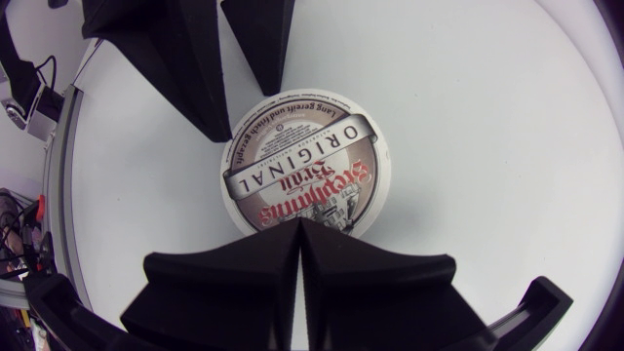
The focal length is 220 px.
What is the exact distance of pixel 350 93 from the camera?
13.3 cm

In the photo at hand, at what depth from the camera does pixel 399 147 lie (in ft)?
0.387

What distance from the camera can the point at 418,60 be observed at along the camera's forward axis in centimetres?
13.2

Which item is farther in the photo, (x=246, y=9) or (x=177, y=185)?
(x=177, y=185)

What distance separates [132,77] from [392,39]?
28.1cm

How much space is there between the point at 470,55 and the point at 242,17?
17.6 cm

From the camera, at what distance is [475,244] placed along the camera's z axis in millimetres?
94

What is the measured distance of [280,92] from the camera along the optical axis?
5.60 inches

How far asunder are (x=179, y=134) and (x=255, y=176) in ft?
0.249

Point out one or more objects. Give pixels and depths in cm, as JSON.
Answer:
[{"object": "coaster", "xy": [304, 163], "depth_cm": 12.4}]

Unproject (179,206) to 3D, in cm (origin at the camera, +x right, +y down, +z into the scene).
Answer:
(-8.4, 2.9, 13.2)

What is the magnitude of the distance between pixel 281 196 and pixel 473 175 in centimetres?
11.6

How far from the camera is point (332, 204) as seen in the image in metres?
0.115

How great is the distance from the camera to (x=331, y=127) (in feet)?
0.420

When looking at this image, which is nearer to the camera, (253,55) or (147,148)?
(253,55)

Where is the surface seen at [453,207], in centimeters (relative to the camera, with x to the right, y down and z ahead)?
(8.5, 2.4, 10.3)

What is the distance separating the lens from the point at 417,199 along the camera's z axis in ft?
0.356
